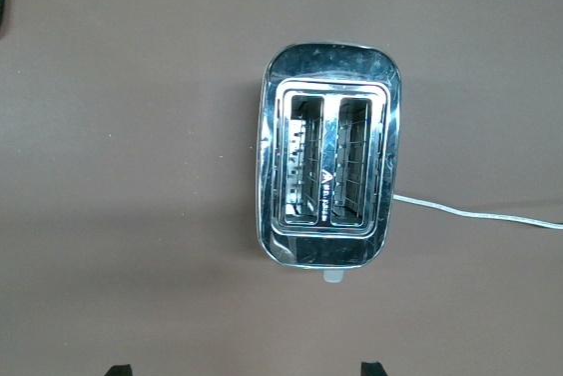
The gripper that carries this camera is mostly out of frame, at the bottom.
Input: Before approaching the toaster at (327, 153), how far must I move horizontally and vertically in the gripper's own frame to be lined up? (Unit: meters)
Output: right 0.074 meters, up 0.112 meters
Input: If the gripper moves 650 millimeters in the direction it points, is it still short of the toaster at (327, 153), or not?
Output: no
